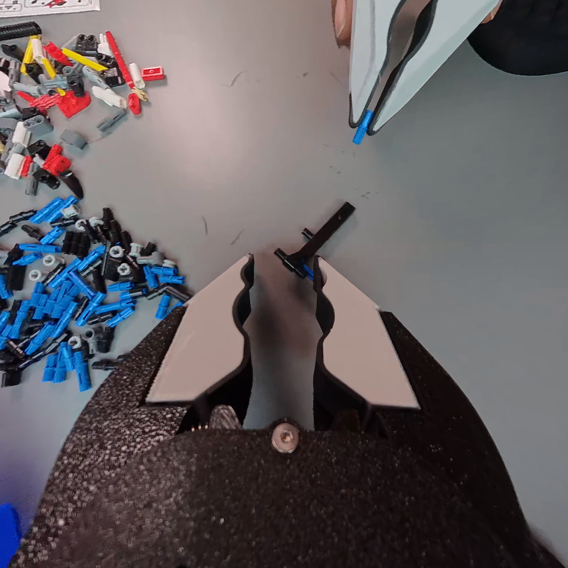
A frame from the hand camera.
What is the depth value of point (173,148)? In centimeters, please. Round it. 18 centimeters
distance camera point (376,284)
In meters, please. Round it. 0.16 meters
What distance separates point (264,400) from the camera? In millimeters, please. 145 millimeters
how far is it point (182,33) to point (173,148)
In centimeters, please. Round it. 11 centimeters
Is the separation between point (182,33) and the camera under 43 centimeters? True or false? True
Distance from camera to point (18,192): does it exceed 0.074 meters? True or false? True
